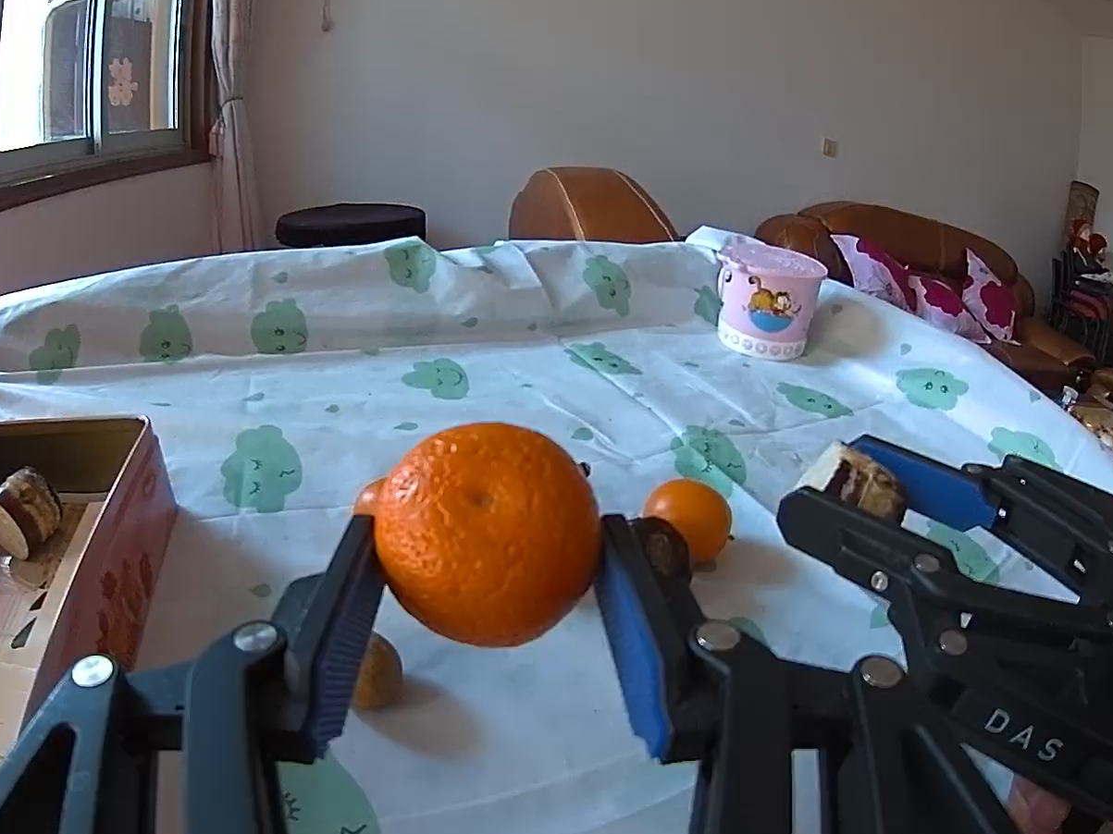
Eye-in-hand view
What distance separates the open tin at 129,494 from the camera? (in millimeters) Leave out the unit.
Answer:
183
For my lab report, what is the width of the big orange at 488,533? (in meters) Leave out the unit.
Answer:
0.043
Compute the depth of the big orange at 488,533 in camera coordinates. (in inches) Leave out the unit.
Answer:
3.8
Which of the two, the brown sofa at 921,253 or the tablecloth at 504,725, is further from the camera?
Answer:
brown sofa
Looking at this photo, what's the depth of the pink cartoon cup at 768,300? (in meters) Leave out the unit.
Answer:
0.427
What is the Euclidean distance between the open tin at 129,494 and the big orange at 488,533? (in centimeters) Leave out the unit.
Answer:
16.2
